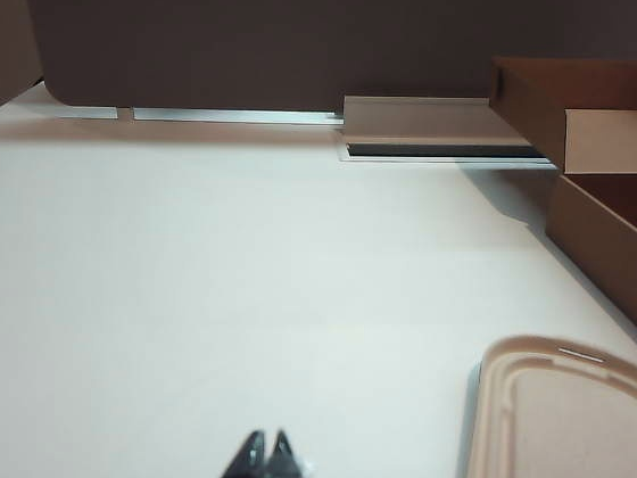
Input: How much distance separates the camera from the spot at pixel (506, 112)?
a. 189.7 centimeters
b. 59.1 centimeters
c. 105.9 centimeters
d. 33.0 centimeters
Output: b
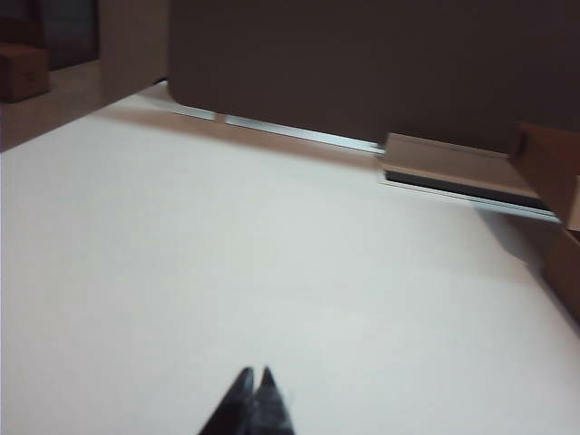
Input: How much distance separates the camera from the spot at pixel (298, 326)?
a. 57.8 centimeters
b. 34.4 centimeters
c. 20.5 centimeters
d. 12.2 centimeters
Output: b
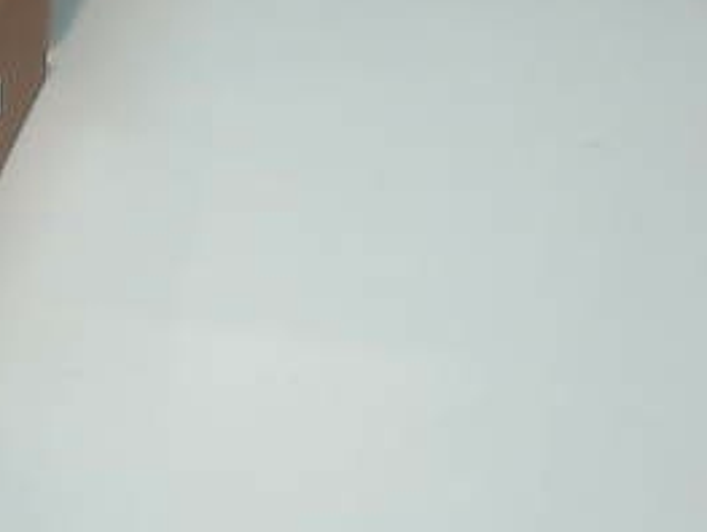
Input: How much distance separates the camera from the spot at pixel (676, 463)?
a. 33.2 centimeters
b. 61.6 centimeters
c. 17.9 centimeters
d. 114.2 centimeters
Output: a
